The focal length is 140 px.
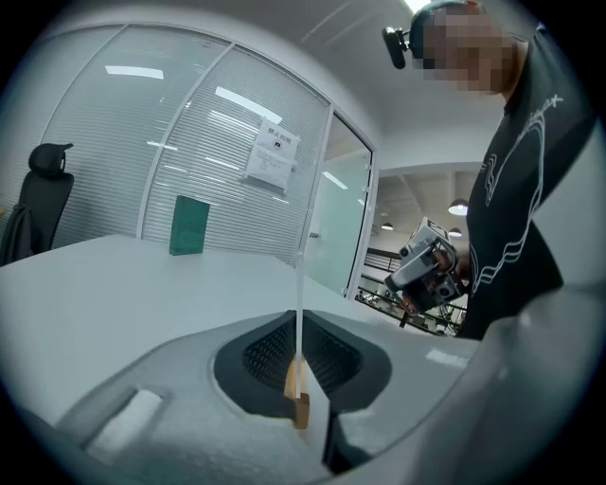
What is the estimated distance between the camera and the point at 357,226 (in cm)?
182.4

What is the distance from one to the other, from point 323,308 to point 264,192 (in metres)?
0.841

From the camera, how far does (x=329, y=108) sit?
1162 mm

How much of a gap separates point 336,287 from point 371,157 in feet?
6.251

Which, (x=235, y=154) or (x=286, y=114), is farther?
(x=286, y=114)

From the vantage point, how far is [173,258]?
1.542ft

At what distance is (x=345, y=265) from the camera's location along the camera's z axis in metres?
1.830

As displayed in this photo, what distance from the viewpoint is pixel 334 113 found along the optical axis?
4.151 feet

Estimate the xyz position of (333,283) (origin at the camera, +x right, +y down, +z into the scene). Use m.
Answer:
(0.428, 0.568, 1.820)

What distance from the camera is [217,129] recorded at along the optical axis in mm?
693

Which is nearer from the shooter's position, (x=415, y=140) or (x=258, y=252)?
(x=258, y=252)

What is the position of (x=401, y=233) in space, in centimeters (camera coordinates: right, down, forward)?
(359.9, -26.4, 456.3)

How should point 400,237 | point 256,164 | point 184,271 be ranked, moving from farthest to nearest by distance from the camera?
point 400,237 > point 256,164 > point 184,271

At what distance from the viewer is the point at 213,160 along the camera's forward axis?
0.728m

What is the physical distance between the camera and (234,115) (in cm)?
72.7

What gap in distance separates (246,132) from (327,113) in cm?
92.2

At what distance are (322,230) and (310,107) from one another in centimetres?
127.1

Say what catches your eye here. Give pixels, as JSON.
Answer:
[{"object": "holder", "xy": [297, 404]}, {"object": "card", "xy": [297, 304]}]
